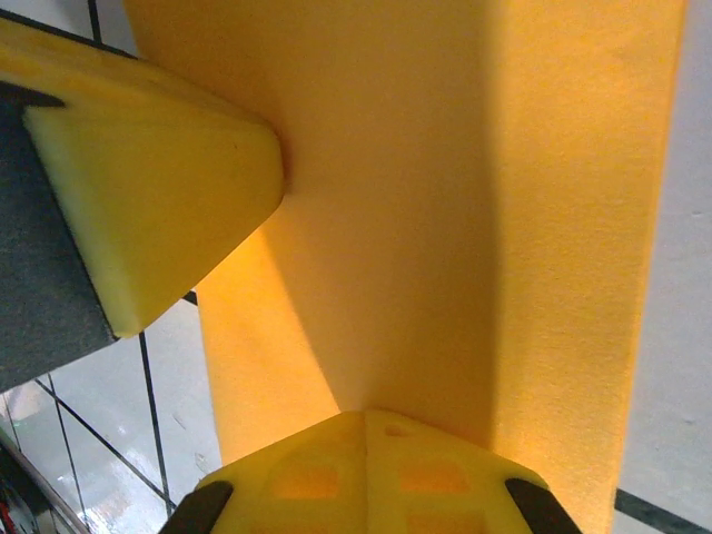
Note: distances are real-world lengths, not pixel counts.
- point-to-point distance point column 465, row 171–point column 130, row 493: 21.2 cm.
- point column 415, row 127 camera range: 6.7 cm.
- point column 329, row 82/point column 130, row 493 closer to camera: Point column 329, row 82.
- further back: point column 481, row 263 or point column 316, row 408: Point column 316, row 408.
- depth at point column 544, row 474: 7.1 cm.
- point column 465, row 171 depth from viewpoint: 6.4 cm.
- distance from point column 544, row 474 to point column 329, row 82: 7.3 cm.
